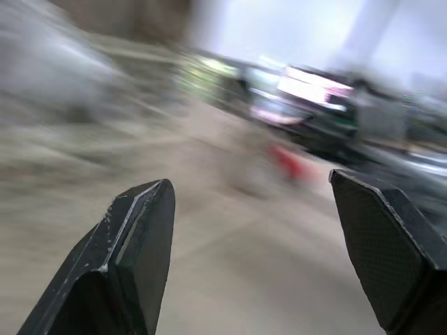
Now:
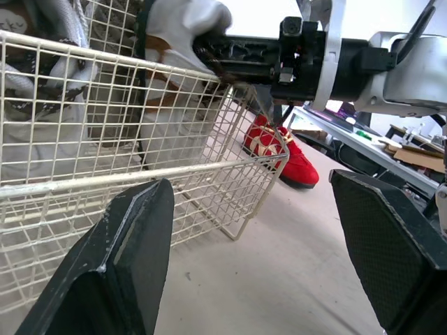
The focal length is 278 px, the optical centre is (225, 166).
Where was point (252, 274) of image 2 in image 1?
[254, 284]
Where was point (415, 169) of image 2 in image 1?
[382, 149]
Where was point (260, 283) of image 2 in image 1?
[262, 291]
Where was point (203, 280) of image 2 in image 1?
[214, 298]
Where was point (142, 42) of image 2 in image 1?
moved
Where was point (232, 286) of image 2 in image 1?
[239, 298]
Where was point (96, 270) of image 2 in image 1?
on the gripper
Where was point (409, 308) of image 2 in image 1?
on the gripper
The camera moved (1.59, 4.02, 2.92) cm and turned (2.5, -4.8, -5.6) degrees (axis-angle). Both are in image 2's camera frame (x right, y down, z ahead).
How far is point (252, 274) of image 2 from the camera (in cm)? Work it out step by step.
Match in image 1: (254, 284)
Lens distortion: small
With the camera's turn undone = (254, 284) rotated by (-2.5, 4.8, 5.6) degrees = (266, 303)
Parallax in y = 303 - 274 = 29 px
Pixels from centre = 303 - 166 = 137 px
Depth = (focal length * move down - pixels from centre * move ahead) / parallax = (278 * 4.02 - 137 * 2.92) / 29 = (1117.56 - 400.04) / 29 = 717.52 / 29 = 24.7 cm
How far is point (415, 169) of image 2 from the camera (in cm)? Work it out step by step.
Match in image 1: (382, 149)
Lens distortion: small
With the camera's turn undone = (382, 149) rotated by (-2.5, 4.8, 5.6) degrees = (415, 178)
Parallax in y = 178 - 169 = 9 px, too small to triangulate
Depth by eye: about 120.8 cm
